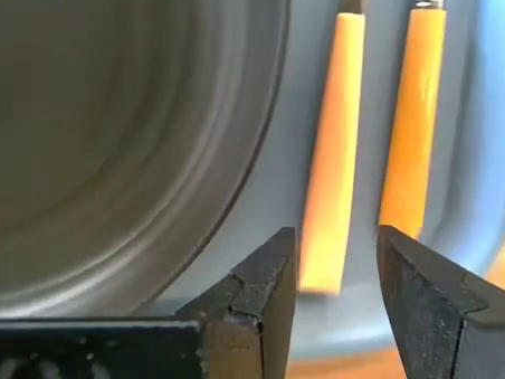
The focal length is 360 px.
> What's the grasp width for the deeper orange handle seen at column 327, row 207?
1.6 centimetres.
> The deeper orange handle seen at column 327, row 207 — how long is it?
11.0 centimetres.
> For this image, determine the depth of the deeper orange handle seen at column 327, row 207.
14.4 centimetres.
